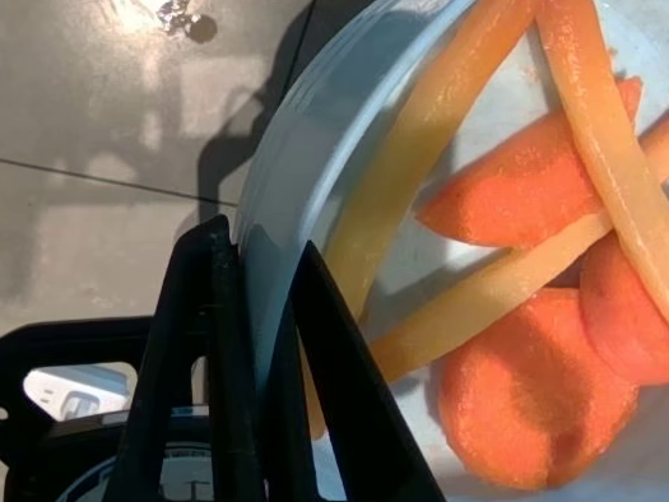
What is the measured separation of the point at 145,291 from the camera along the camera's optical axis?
765 millimetres

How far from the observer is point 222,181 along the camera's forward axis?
71.9 centimetres

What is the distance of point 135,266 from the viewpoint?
0.745m

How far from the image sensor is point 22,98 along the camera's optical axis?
645 mm

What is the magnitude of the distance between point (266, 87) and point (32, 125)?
19.5 centimetres

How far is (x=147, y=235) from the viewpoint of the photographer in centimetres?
73.2

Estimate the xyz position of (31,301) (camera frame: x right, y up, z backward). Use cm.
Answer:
(-28.4, -4.7, -74.4)

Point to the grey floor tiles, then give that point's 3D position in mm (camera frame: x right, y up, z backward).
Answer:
(18, 190), at (-272, 53, -684)

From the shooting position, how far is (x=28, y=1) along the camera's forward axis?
61.0cm

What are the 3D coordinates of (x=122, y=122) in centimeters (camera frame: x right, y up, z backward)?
(-17.5, 10.6, -67.4)

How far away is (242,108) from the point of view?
0.689 metres

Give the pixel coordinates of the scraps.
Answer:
(577, 252)

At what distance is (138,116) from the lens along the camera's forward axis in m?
0.673
